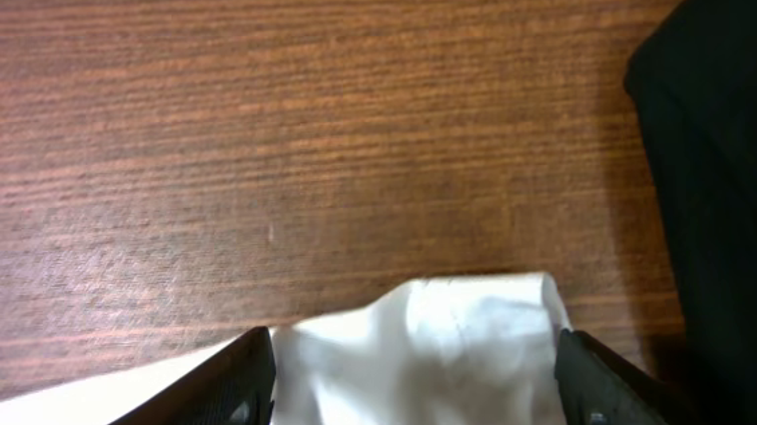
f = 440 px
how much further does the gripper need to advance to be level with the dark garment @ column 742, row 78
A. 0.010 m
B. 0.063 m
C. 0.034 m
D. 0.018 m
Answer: C
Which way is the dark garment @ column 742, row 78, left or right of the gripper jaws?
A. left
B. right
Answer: B
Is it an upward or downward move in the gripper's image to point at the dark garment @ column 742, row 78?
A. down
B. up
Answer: B
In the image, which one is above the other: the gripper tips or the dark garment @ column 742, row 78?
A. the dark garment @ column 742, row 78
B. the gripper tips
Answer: A
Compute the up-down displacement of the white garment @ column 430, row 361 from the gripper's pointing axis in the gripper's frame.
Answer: 0.007 m down
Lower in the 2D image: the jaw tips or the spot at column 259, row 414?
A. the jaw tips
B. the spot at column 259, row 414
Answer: B
